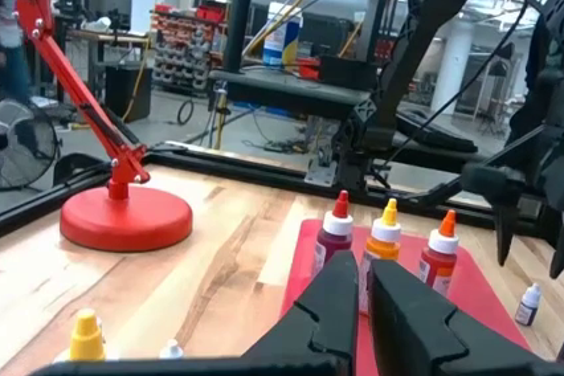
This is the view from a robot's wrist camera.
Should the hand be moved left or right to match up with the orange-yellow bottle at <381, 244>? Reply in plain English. Confirmed: right.
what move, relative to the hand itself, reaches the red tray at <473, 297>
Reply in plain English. Approximately 15.1 cm to the right, 21.2 cm down and 31.5 cm forward.
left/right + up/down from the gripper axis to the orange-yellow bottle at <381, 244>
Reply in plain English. To center the orange-yellow bottle at <381, 244> on the tool axis, the gripper moves 4.1 cm to the right and 13.1 cm down.
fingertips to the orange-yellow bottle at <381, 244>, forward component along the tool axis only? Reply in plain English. Roughly 28.2 cm.
